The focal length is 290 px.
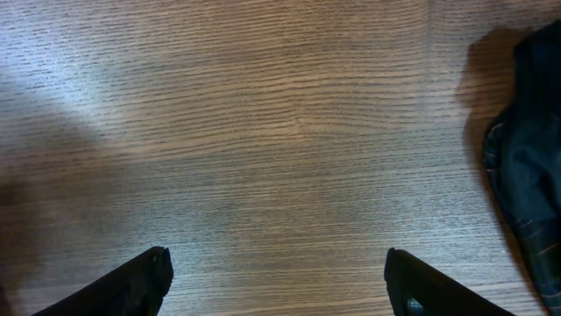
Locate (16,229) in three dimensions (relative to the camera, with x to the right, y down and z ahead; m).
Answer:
(-0.174, 0.048, 0.187)

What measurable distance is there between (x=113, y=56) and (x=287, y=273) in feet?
0.571

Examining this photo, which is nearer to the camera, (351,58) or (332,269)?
(351,58)

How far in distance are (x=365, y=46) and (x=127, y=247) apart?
7.77 inches

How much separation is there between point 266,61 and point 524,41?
0.457 feet

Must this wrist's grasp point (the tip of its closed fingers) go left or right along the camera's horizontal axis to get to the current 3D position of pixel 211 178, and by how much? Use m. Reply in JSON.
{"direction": "left", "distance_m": 0.041}

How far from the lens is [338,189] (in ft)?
0.593

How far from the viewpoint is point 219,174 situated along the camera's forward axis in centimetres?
17.8

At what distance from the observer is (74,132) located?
171mm

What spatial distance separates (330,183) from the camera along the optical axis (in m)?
0.180

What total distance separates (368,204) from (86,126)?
0.182 m

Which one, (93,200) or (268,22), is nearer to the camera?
(268,22)

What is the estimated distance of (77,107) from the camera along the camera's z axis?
16.8 centimetres

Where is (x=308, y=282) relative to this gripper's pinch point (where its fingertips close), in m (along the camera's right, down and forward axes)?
(0.021, 0.053, 0.103)

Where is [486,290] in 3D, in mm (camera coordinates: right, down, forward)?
(148, 95, 200)

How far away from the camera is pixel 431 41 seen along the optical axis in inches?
6.24

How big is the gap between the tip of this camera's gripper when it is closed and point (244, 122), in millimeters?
96

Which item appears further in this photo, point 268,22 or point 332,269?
point 332,269

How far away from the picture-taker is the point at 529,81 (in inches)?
5.82

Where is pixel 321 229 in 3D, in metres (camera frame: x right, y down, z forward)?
(0.029, 0.048, 0.188)

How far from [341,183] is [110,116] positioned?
147 millimetres

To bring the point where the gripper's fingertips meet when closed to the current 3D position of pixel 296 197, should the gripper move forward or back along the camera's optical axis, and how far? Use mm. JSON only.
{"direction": "forward", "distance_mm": 87}

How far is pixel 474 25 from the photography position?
156mm

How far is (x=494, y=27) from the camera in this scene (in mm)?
157

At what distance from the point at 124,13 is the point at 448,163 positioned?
209 millimetres
